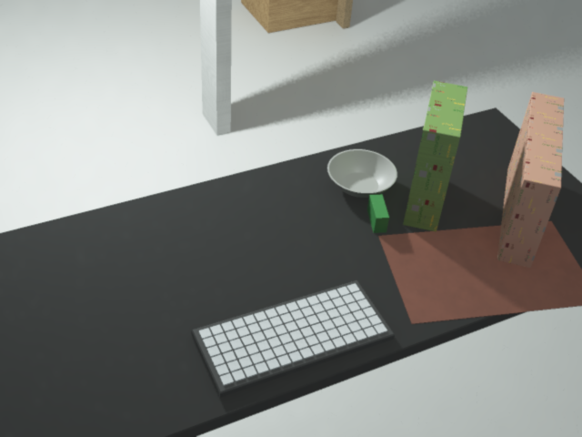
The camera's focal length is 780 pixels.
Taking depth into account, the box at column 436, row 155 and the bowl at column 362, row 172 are 0.25 m apart.
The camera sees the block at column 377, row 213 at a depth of 1.44 m.
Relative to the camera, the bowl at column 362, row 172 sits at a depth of 1.58 m.
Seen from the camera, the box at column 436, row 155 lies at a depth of 1.35 m.
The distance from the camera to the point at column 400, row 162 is 1.62 m.
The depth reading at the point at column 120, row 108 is 2.89 m.
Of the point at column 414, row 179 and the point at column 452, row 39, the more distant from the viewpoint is the point at column 452, row 39.
